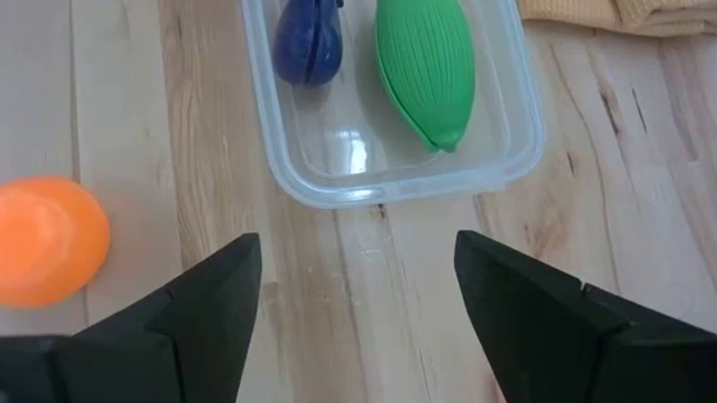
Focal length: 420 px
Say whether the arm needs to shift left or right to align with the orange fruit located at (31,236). left
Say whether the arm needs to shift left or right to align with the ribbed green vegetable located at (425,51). right
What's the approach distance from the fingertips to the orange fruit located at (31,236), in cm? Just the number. 3.9
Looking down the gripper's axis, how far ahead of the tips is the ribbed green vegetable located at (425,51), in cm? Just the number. 10.4
